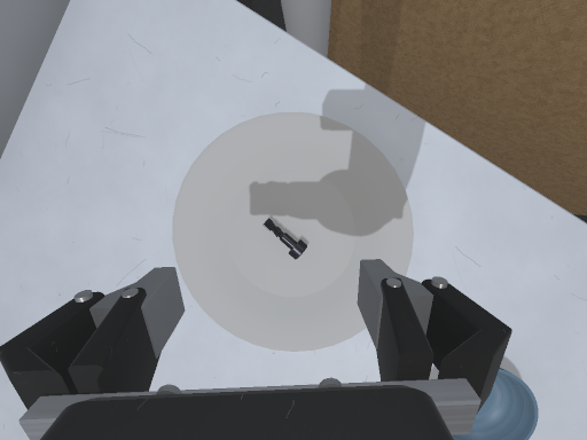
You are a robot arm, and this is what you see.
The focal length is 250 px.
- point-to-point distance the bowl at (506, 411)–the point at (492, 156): 84.7 centimeters
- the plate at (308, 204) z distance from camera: 25.5 centimeters
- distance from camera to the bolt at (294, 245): 24.7 centimeters
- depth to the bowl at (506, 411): 25.3 centimeters
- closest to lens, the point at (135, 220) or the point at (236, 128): the point at (236, 128)
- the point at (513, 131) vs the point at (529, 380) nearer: the point at (529, 380)
